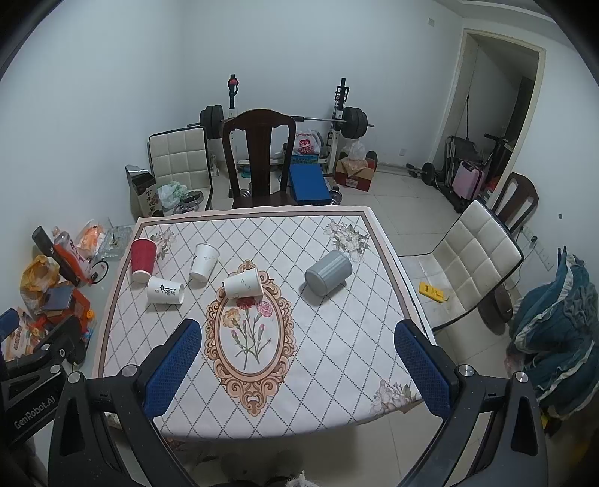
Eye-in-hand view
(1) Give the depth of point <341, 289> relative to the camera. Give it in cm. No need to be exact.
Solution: Approx. 60 cm
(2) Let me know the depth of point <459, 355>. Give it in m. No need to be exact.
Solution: Approx. 1.11 m
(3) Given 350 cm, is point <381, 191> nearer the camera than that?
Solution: Yes
